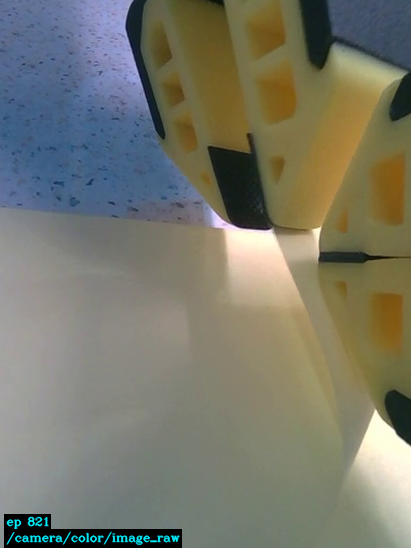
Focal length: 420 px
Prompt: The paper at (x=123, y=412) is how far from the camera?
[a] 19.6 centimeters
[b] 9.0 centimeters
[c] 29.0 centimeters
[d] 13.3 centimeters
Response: [b] 9.0 centimeters

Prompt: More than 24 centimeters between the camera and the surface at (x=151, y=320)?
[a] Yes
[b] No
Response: [b] No

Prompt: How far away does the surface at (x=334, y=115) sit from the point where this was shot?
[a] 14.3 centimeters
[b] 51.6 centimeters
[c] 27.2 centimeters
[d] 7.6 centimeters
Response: [d] 7.6 centimeters

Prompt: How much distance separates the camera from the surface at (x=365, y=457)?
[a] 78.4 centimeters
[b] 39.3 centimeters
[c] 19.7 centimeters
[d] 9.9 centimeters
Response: [d] 9.9 centimeters

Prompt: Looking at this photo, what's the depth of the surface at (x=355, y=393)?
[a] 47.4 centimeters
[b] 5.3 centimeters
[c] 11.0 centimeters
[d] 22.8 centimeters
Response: [c] 11.0 centimeters

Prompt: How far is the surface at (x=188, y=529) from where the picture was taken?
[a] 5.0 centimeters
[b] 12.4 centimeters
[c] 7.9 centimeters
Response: [c] 7.9 centimeters

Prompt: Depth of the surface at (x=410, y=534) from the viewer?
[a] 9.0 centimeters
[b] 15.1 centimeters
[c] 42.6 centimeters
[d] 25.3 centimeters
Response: [a] 9.0 centimeters

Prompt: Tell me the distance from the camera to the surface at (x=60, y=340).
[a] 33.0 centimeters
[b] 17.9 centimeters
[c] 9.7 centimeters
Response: [c] 9.7 centimeters

